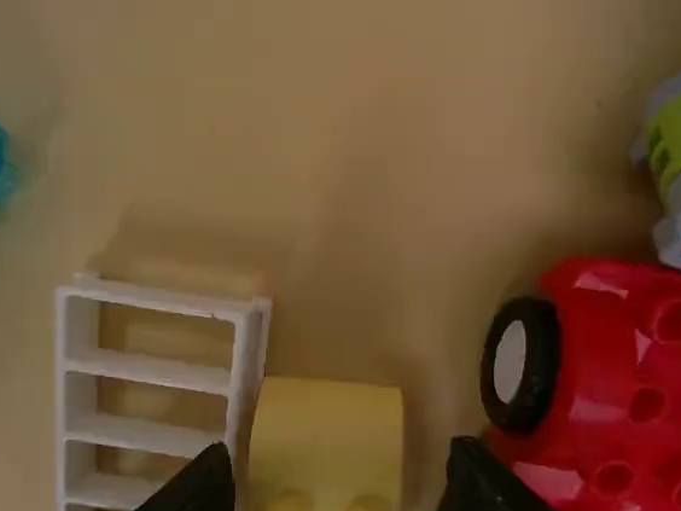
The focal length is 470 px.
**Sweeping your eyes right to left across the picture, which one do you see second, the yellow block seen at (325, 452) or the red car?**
the yellow block

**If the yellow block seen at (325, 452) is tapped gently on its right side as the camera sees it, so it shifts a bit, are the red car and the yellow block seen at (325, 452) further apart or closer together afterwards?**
further apart

